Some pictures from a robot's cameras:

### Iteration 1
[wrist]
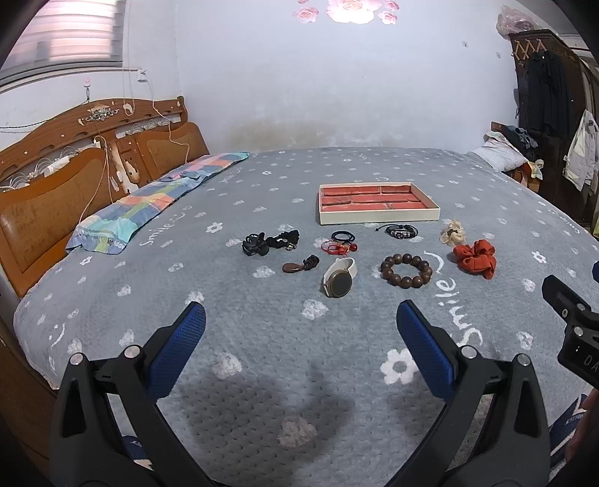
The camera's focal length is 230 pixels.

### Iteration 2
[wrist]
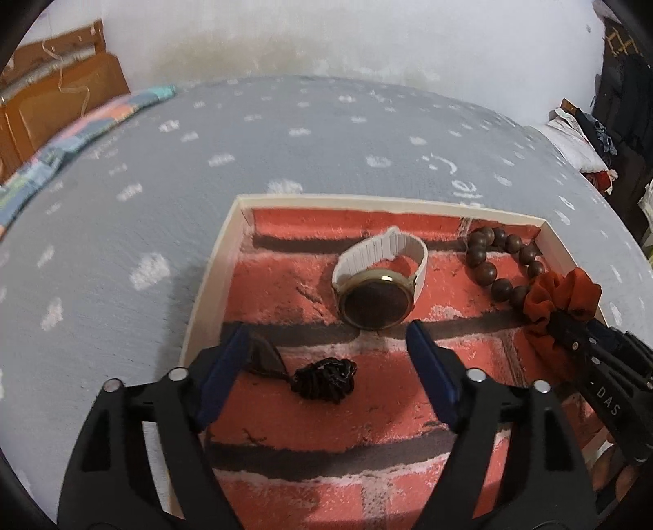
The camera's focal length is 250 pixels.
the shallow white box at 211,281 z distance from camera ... 141 millimetres.
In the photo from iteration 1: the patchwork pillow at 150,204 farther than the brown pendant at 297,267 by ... 343 millimetres.
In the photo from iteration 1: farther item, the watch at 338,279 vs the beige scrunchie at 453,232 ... The beige scrunchie.
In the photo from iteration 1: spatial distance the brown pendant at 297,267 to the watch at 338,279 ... 101 millimetres.
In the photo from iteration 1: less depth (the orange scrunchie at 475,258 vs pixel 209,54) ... The orange scrunchie at 475,258.
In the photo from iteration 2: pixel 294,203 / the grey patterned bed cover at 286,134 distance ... 251 millimetres.
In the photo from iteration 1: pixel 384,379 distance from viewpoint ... 217 millimetres.
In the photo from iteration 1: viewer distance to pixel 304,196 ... 785 millimetres.
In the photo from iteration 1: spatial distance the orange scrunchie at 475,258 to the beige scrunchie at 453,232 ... 109 millimetres.
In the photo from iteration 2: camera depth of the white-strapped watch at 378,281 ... 131 millimetres.
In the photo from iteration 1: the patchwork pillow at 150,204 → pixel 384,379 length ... 924 millimetres.
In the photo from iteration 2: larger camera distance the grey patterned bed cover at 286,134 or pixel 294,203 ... The grey patterned bed cover at 286,134.
